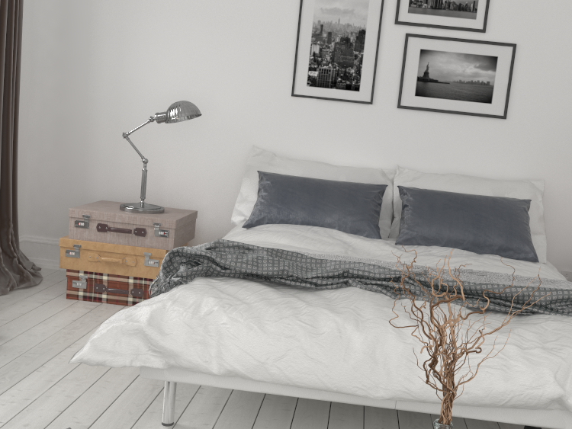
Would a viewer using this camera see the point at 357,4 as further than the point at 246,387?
Yes

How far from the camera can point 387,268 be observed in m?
2.83

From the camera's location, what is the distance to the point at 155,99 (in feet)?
15.3

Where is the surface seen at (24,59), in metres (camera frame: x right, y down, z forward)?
(-1.74, -1.03, 4.64)

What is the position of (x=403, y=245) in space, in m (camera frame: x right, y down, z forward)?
(0.68, 0.18, 3.87)

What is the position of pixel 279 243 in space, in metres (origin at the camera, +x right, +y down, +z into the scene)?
(-0.03, 0.16, 3.68)

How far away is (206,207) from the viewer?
15.5 feet

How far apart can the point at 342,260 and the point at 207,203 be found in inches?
71.9

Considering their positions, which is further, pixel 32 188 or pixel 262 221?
pixel 32 188

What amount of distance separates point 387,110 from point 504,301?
82.3 inches

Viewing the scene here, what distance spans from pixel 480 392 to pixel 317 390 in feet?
1.86

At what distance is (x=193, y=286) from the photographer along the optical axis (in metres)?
2.59

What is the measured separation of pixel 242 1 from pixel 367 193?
5.15 ft

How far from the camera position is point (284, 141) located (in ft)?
15.1

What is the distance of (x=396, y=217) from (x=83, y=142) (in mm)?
2221

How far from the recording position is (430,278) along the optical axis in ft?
9.04

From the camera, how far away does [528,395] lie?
2.20 meters

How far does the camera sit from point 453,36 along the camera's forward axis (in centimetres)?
438

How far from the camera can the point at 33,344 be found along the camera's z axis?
3.33m

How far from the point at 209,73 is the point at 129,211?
3.68ft

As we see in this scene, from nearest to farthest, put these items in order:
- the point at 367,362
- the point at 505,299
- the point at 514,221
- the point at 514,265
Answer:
the point at 367,362 → the point at 505,299 → the point at 514,265 → the point at 514,221

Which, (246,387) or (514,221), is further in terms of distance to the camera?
(514,221)

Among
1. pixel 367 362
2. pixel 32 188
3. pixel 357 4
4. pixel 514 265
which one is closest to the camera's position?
pixel 367 362
